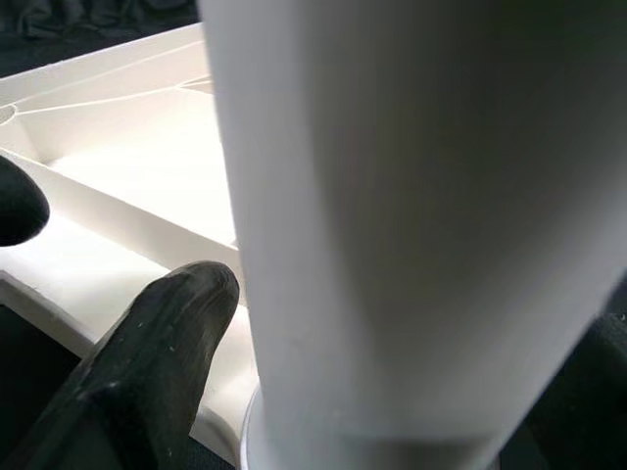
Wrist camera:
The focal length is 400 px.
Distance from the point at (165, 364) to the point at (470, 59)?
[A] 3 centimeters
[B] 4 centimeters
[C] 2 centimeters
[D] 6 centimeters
D
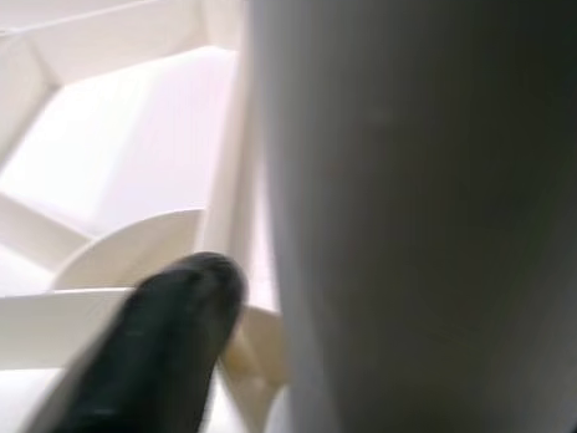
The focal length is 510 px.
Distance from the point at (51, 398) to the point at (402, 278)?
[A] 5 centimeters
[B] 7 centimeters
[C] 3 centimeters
A
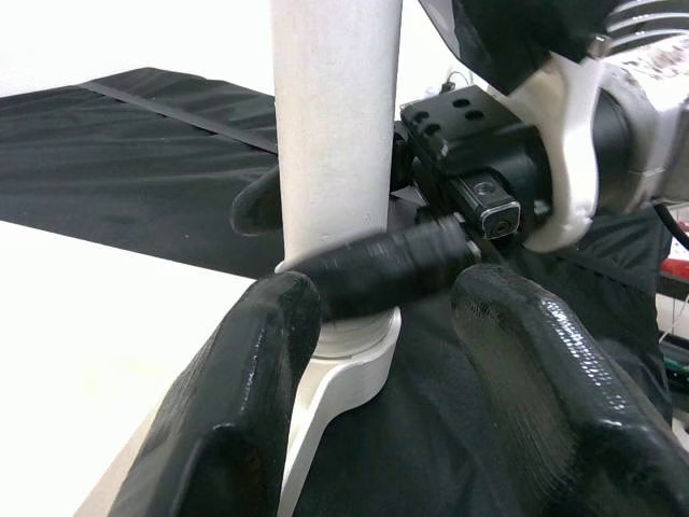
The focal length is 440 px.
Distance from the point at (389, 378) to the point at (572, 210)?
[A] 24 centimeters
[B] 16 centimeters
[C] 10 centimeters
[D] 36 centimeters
C
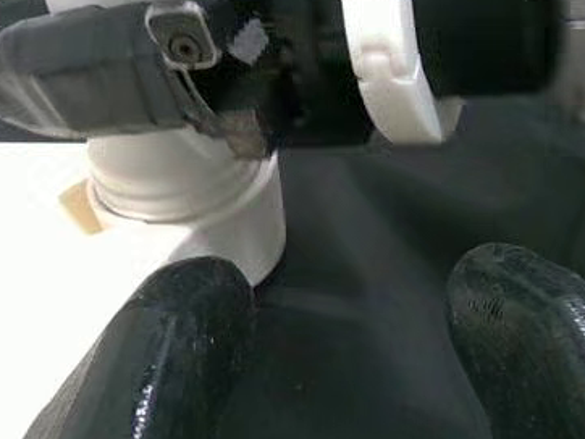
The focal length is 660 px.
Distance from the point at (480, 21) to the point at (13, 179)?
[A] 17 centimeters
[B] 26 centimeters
A
